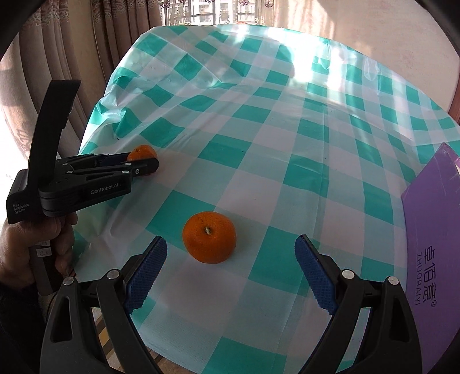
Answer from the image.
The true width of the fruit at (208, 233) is 4 cm.
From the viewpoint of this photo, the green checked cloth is 26 cm away.
